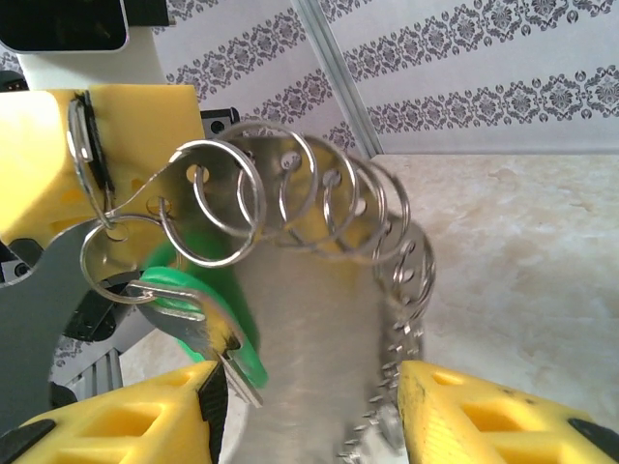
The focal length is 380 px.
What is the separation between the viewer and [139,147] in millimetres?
79

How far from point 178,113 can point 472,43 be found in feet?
2.117

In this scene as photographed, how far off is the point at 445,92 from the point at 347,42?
0.827 feet

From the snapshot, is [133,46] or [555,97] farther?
[555,97]

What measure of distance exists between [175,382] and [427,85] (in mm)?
757

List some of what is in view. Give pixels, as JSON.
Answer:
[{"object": "green-headed key", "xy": [208, 319]}, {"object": "fine chain-like fringe", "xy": [392, 387]}]

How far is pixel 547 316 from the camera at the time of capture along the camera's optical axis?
35.7cm

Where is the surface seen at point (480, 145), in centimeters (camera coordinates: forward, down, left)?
(70.6, -16.9, -31.8)

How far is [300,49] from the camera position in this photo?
83.0 cm

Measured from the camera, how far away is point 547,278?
391 millimetres

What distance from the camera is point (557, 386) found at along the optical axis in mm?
303

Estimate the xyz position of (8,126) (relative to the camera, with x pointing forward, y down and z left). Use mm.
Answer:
(76, -22, 61)

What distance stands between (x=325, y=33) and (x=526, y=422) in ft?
2.951

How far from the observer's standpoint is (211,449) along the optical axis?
0.083m

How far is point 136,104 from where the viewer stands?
0.080 meters

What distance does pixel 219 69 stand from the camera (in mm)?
755

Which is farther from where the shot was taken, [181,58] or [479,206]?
[181,58]

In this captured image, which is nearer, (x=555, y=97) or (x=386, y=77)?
(x=555, y=97)
